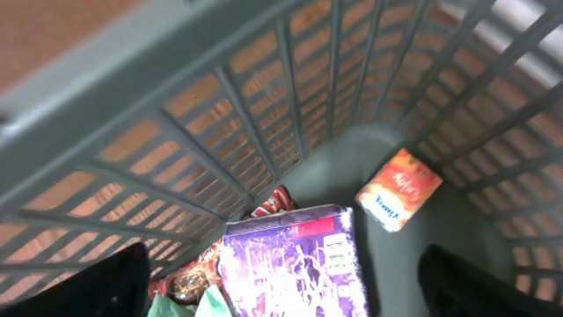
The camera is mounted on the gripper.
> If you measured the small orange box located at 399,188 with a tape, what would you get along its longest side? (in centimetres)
Probably 8.0 cm.
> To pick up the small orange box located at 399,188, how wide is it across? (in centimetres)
5.5 cm wide.
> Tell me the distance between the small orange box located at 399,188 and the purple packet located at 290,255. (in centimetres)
About 13.9 cm, straight-line.
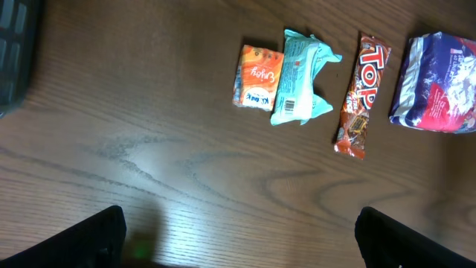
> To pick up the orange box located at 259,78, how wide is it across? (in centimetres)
5.4 cm wide.
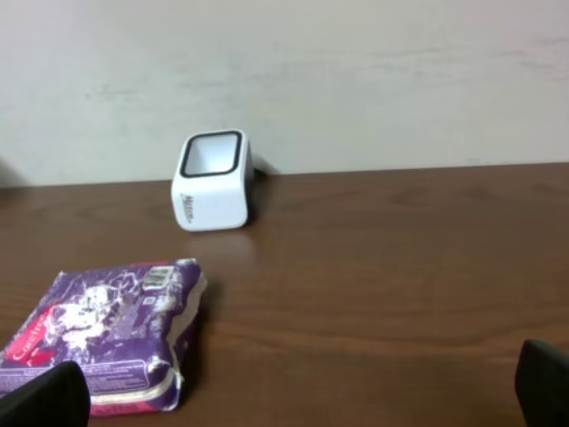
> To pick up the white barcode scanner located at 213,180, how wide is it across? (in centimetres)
9.1 cm wide.
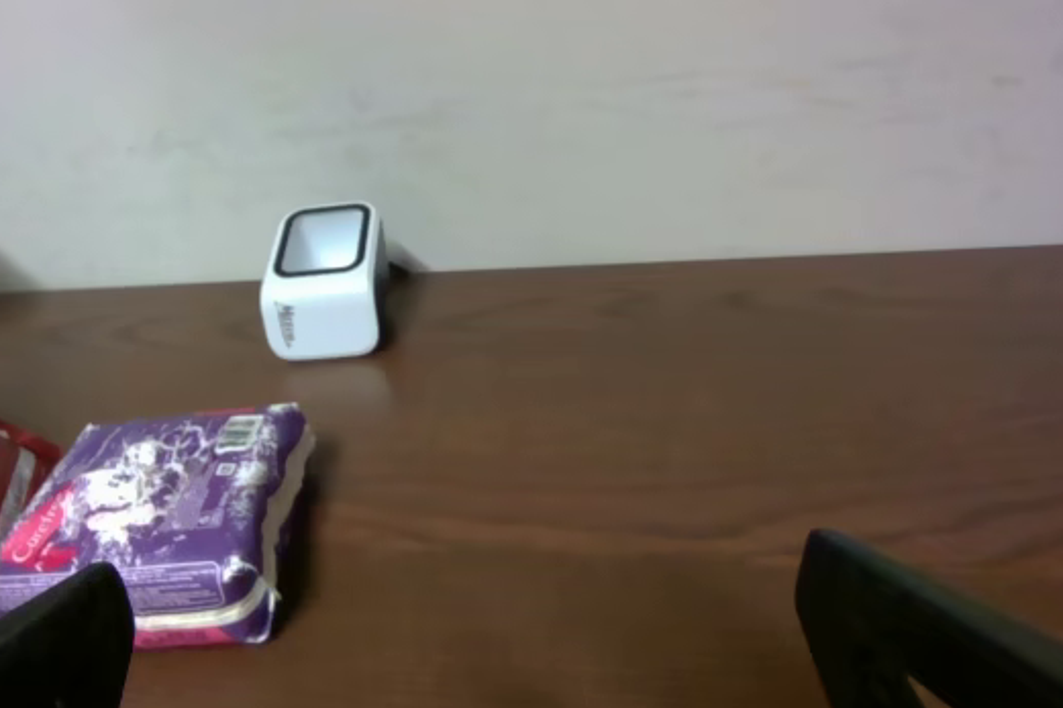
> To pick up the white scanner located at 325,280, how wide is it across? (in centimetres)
9.1 cm wide.
